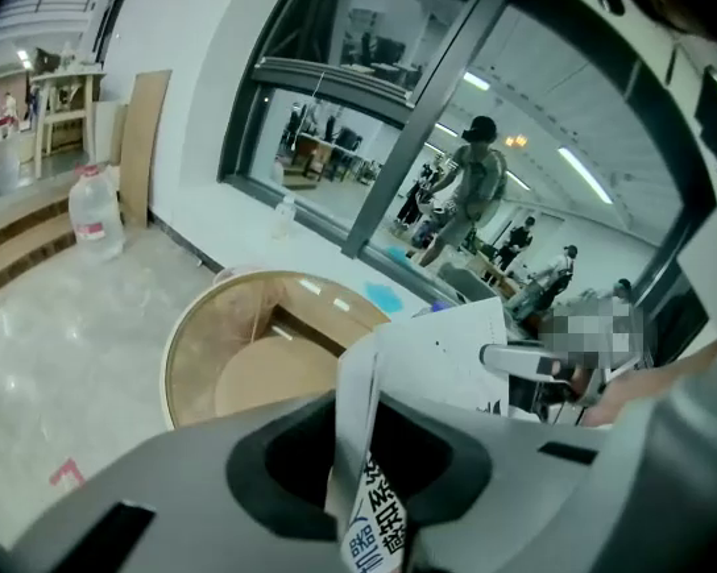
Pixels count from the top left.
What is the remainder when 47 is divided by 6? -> The remainder is 5, because 6 times 7 is 42.
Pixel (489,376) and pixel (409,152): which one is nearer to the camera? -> pixel (489,376)
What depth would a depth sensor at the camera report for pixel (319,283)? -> approximately 641 mm
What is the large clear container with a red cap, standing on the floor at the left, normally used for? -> It is normally used for holding water or another liquid.
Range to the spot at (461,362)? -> approximately 187 mm
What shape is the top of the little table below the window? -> The tabletop is round.
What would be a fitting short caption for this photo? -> Gripper's view beside a workshop window
